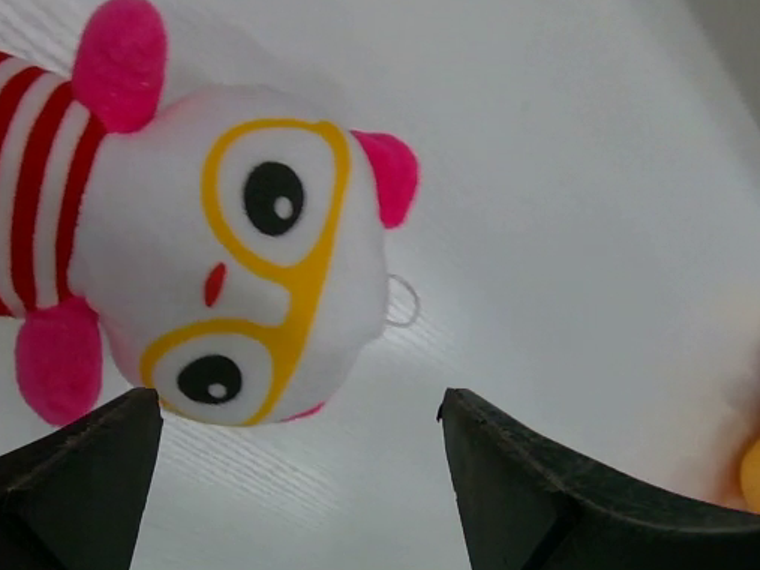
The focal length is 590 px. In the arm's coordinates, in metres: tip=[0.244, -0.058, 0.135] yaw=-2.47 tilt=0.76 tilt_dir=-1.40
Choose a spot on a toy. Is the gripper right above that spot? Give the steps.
Toy: pixel (210, 227)
Spot straight below the gripper: (251, 359)
Error right in the picture ≈ -0.011 m
Error up in the picture ≈ 0.042 m
Picture right, in the arm's axes = (cos(yaw), sin(yaw)) = (cos(-2.47), sin(-2.47)) = (-0.783, -0.622)
Picture up, in the arm's axes = (-sin(yaw), cos(yaw)) = (0.622, -0.783)
Move = error right × picture right + error up × picture up = -0.011 × (-0.783, -0.622) + 0.042 × (0.622, -0.783) = (0.035, -0.026) m
New position = tip + move = (0.244, -0.058) + (0.035, -0.026) = (0.279, -0.084) m
Distance to move = √(0.035² + (-0.026)²) = 0.044 m
Lined up (within 0.02 m)? 0.044 ≥ 0.02, so no
